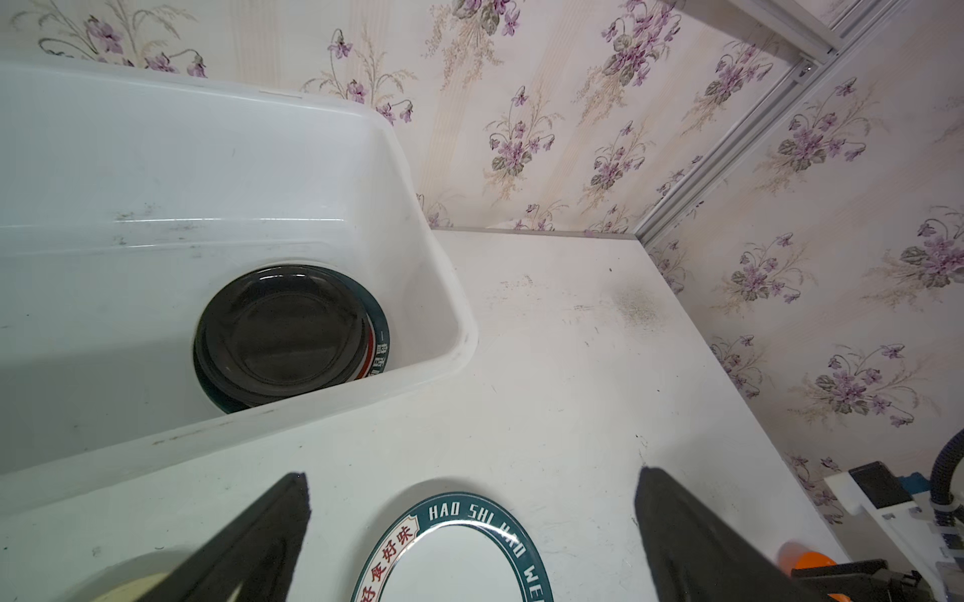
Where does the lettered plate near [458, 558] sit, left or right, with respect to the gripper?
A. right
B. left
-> B
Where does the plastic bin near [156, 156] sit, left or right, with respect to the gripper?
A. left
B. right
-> A
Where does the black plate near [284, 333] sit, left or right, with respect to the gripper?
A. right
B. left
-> B
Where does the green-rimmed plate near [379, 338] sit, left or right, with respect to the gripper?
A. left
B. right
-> A
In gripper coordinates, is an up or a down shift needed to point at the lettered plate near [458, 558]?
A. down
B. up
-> A
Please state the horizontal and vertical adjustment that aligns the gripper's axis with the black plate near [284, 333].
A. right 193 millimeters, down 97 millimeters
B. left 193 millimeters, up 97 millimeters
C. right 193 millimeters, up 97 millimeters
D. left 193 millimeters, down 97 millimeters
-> D
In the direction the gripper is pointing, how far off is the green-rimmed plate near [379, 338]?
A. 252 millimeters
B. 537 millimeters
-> A
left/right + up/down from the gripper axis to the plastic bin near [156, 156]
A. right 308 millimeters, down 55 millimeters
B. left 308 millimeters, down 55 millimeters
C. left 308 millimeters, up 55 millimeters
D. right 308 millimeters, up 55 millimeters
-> C
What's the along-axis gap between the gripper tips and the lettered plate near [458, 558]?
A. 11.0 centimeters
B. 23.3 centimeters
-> A
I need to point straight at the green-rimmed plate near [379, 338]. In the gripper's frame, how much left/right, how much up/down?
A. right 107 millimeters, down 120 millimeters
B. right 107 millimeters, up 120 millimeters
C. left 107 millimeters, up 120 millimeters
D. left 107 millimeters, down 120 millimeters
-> D
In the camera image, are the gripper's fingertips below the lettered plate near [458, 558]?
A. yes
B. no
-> B
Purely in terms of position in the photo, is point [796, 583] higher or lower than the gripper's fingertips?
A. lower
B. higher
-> A
